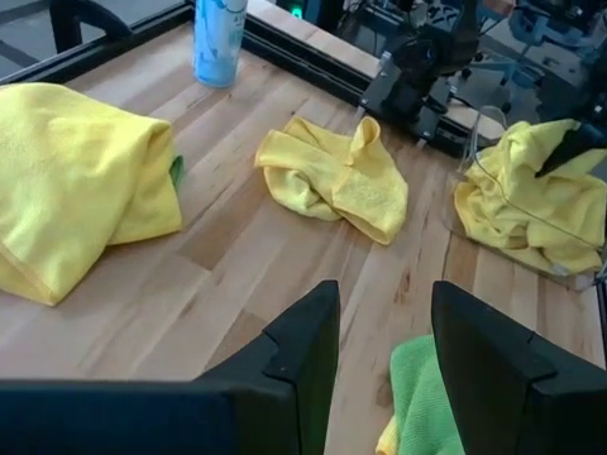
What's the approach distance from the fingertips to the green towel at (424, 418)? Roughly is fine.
~164 mm
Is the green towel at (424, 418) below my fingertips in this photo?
Yes
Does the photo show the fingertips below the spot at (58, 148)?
Yes
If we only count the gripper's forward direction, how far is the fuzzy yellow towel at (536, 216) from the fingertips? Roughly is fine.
~381 mm
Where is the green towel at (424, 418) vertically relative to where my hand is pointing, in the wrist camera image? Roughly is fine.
202 mm down
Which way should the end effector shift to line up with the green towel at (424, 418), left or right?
Right
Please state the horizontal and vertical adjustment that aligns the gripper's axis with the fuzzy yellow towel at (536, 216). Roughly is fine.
214 mm right; 99 mm down
